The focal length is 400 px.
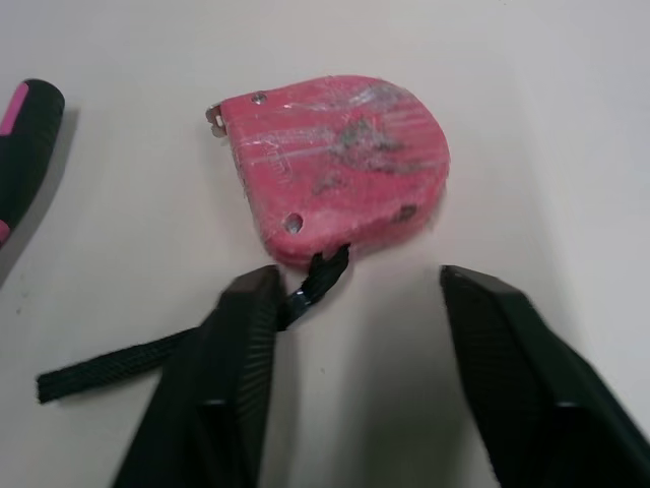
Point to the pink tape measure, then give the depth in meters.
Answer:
(340, 157), 0.108 meters

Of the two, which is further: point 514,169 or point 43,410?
point 514,169

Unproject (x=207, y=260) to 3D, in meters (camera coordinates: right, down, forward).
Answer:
(-0.032, 0.004, 0.110)

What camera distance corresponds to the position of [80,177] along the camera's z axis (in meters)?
0.125

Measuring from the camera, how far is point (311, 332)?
101 millimetres

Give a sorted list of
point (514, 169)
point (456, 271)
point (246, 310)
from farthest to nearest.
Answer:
point (514, 169), point (456, 271), point (246, 310)

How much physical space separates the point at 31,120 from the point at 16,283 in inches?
2.06

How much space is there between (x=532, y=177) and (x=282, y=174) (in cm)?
7.5

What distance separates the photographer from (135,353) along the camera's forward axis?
3.60 inches

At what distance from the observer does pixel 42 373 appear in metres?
0.093

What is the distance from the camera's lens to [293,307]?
100 mm

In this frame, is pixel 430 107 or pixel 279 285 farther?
pixel 430 107

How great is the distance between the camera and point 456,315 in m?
0.095

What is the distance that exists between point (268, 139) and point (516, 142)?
78 mm

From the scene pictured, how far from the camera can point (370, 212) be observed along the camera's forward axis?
0.323 feet

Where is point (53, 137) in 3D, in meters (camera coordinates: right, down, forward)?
(-0.088, -0.035, 0.128)

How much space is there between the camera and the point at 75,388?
88 millimetres

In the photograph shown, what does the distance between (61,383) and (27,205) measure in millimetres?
57
